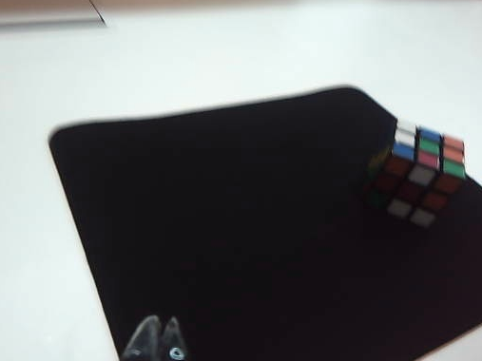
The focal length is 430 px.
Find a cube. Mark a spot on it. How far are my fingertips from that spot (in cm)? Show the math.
Where the fingertips would meet: at (161, 337), depth ≈ 9.5 cm
Cube: at (414, 175), depth ≈ 33.4 cm
Forward = object depth − fingertip depth = 33.4 − 9.5 = 23.9 cm
Right of the fingertips ≈ 17.2 cm
Down from the fingertips ≈ -3.0 cm
Total distance = √(forward² + right² + down²) = √(23.9² + 17.2² + (-3.0)²) = 29.6 cm
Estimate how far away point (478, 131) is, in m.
0.497
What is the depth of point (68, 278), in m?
0.281
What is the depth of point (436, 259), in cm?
33.6
